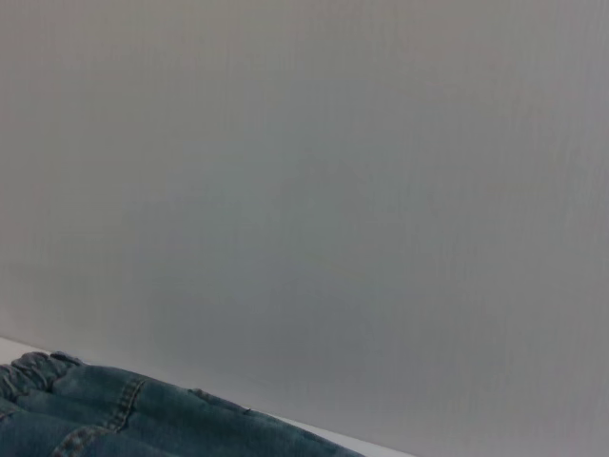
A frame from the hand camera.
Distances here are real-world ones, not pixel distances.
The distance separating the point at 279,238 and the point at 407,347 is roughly 4 inches.
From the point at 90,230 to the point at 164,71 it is 6 inches.
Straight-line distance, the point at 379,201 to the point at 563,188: 4 inches.
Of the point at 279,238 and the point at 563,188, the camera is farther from the point at 279,238.
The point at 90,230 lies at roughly 18 inches from the camera.
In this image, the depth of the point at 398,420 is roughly 15 inches.
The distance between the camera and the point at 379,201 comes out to 14 inches.
